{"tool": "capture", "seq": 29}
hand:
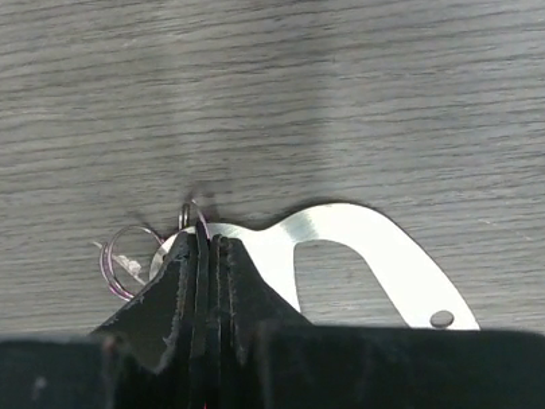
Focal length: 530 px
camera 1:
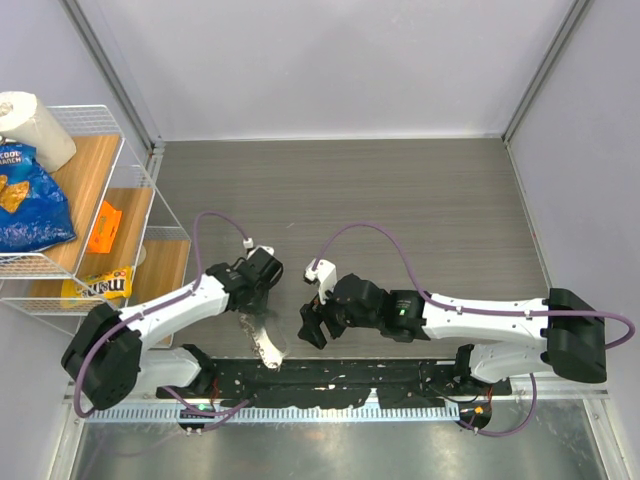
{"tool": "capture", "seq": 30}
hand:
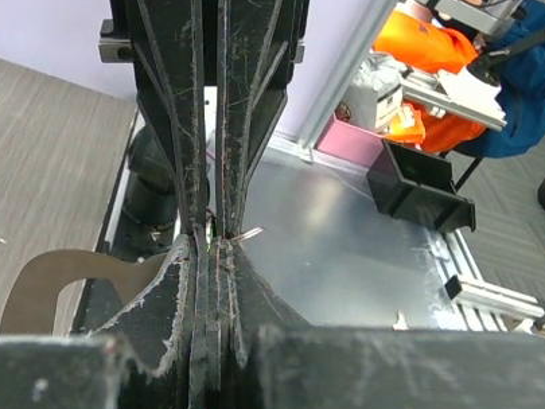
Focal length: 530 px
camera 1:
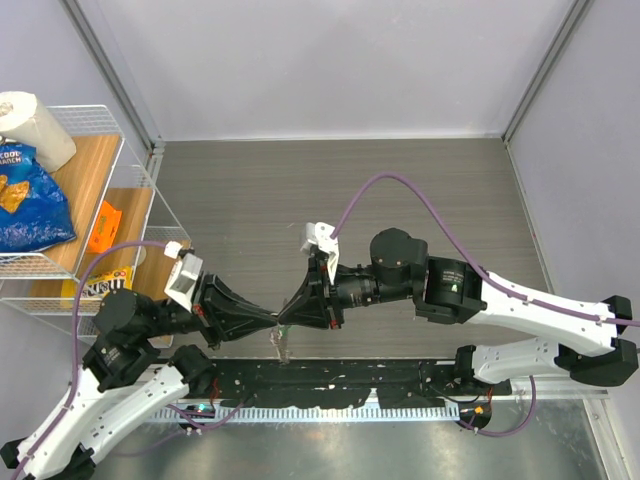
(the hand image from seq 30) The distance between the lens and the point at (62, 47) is 31 inches.
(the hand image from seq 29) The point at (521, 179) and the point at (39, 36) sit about 5 inches from each other.
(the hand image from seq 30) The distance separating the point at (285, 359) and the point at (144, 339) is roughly 2 inches.
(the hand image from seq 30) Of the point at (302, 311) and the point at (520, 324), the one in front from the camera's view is the point at (302, 311).
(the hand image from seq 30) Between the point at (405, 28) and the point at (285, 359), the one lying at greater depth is the point at (405, 28).
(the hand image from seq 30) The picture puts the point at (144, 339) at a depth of 3 inches.
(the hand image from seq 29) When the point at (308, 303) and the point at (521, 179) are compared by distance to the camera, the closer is the point at (521, 179).
